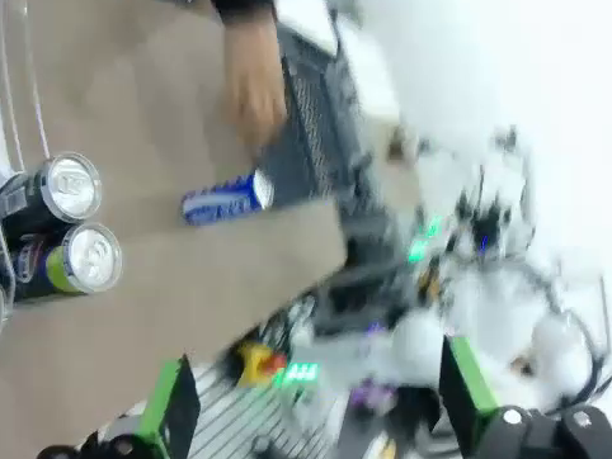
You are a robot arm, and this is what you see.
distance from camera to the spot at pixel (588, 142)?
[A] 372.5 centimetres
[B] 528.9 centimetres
A
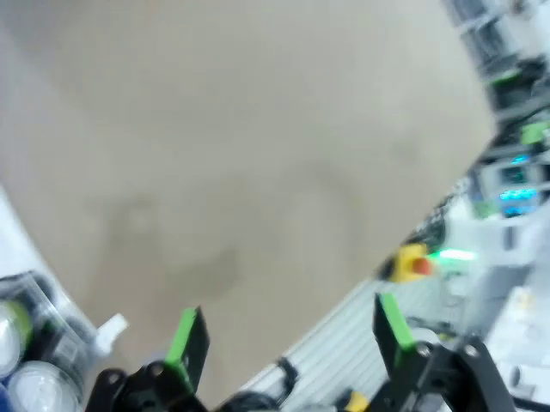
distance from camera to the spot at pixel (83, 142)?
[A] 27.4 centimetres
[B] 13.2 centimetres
A
